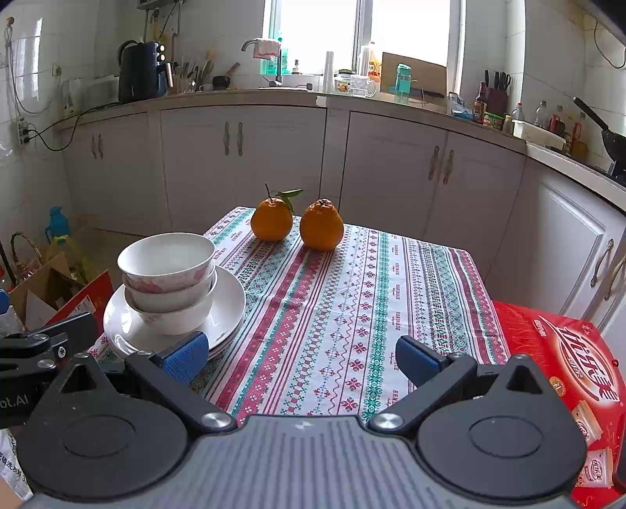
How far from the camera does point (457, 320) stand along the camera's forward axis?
40.2cm

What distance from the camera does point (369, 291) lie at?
1.474ft

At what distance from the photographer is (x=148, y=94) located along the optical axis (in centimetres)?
104.1

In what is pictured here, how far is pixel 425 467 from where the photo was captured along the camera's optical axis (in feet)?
0.129

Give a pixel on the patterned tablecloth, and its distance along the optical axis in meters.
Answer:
(352, 305), 0.417 meters

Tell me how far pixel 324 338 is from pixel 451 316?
0.209 m

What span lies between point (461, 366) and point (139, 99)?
150.9 centimetres

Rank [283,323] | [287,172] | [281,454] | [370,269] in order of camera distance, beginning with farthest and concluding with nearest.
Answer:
[287,172], [370,269], [283,323], [281,454]

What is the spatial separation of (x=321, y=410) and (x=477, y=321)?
294 millimetres

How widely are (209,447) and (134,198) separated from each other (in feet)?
5.209

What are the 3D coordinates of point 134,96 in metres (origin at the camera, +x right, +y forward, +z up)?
(-0.796, 1.024, 0.813)

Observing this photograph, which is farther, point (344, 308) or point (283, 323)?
point (344, 308)

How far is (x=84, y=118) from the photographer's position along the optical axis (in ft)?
3.518

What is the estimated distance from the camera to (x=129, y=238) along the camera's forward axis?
1.449 metres

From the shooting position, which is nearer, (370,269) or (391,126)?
(370,269)

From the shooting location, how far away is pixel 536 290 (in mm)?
769

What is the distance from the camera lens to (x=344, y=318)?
392 millimetres

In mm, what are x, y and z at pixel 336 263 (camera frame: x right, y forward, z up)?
(58, 505, 10)

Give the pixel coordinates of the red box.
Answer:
(560, 352)
